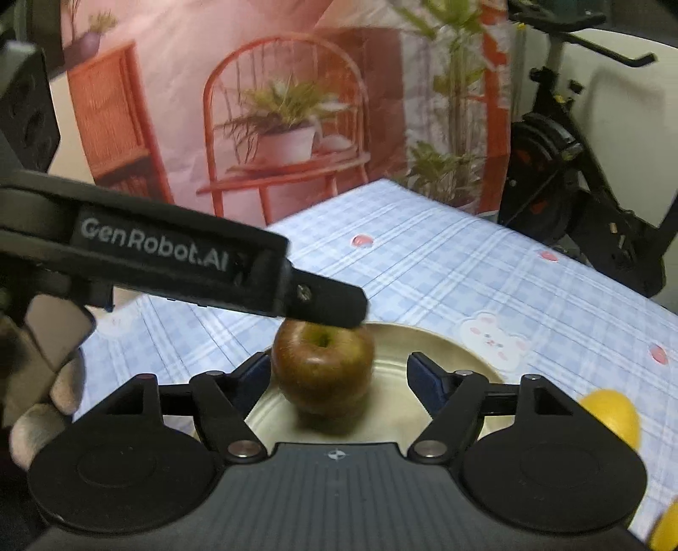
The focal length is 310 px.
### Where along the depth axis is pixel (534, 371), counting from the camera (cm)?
approximately 18.5 centimeters

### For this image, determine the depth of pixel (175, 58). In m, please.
approximately 0.511 meters

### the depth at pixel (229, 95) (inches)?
approximately 23.9 inches

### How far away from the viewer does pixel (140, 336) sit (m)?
approximately 0.257 meters

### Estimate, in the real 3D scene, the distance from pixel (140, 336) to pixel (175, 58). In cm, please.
approximately 63.1 centimeters

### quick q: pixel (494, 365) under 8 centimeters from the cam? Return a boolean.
false

